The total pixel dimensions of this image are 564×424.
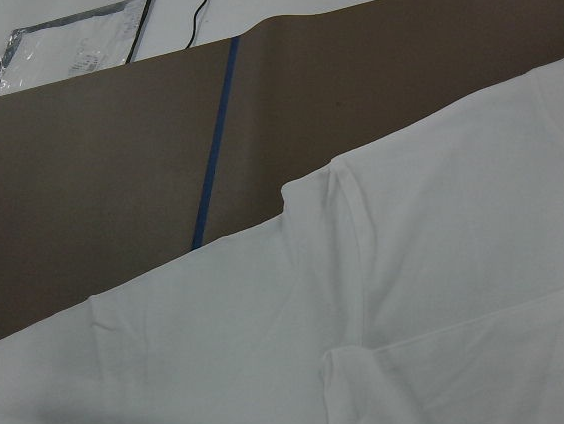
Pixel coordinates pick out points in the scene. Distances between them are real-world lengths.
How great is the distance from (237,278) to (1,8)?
1.00m

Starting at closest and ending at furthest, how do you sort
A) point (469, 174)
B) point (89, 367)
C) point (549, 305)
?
point (549, 305) → point (469, 174) → point (89, 367)

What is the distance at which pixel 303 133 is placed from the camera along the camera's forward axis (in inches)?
16.00

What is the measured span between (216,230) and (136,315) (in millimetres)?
99

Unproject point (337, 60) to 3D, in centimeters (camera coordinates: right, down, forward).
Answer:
(5.2, -13.9, 42.7)

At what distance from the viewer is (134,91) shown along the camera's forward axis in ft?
1.74

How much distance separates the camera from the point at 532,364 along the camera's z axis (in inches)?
10.38

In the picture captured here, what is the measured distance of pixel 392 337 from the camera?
11.89 inches

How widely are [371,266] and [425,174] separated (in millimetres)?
81

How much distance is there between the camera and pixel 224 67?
486mm

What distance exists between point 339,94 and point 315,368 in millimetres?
233

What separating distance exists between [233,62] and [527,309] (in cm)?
35.9

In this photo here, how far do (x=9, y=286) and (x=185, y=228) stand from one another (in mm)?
210

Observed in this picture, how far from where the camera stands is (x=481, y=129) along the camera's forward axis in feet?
1.11

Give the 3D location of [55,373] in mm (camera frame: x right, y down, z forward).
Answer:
(-197, 140, 402)

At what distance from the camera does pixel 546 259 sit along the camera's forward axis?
28.5cm

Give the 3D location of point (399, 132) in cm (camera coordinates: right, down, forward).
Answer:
(9.4, -6.3, 36.7)

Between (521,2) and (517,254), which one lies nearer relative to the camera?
(517,254)

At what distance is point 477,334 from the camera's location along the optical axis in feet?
0.93

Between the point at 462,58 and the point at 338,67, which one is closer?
the point at 462,58

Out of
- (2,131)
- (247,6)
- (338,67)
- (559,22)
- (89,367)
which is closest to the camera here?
(559,22)

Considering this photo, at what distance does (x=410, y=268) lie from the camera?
31.7 centimetres

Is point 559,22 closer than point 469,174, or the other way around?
point 469,174
